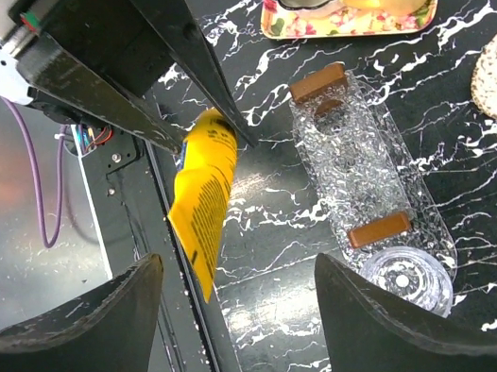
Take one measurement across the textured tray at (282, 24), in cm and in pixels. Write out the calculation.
Actual size ≈ 21.3 cm
Opposite edges: (261, 17), (434, 12)
Apparent size = √((434 - 261)² + (17 - 12)²) = 173 px
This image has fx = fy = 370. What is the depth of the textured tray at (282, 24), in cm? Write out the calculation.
Depth = focal length × actual size / apparent size = 370 × 21.3 / 173 = 45.6 cm
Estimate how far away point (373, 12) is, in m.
0.453
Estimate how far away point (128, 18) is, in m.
0.180
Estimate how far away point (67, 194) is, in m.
0.629
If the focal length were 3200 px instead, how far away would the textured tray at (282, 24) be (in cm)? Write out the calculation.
Depth = focal length × actual size / apparent size = 3200 × 21.3 / 173 = 394.0 cm
